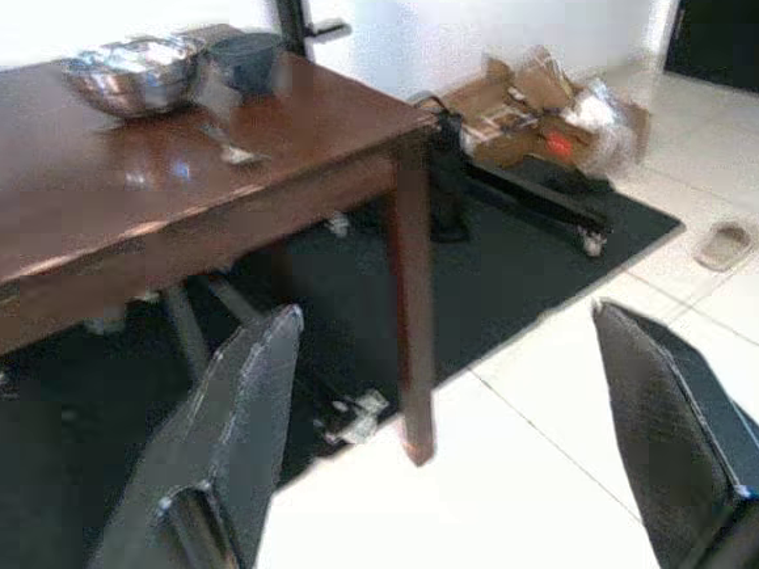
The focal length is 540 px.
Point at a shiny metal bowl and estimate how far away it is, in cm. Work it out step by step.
Pixel: (142, 76)
Edges: (75, 90), (204, 64)
Apparent span = sqrt((204 - 75)^2 + (90 - 64)^2) = 132 px
Real span: about 14.2 cm
Distance = focal length * real span / apparent span = 540 * 14.2 / 132 = 58.1 cm
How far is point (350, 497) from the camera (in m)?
0.885
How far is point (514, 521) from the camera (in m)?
0.835
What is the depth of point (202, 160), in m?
0.518
